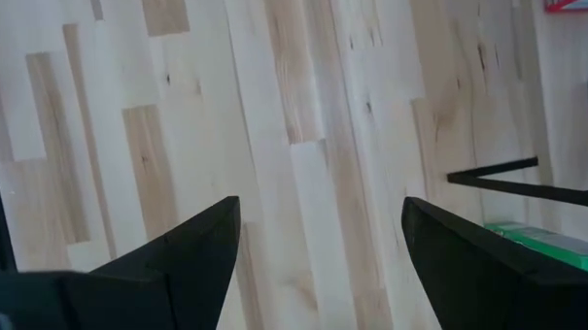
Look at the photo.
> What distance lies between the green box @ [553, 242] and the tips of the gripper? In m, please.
0.336 m
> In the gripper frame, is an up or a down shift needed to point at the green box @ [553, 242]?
down
